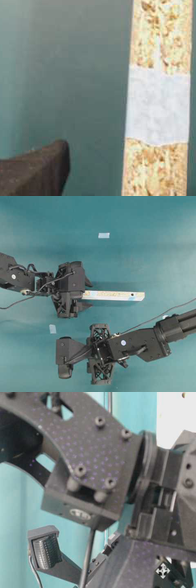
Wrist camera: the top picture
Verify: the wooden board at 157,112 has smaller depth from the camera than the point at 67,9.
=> yes
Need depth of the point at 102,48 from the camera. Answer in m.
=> Roughly 0.164 m.
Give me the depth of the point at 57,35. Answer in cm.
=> That's 16.6 cm.
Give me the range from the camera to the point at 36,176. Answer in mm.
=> Roughly 117 mm.
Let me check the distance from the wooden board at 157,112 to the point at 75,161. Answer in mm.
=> Close to 49 mm.
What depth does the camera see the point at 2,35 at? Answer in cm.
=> Its depth is about 16.8 cm.
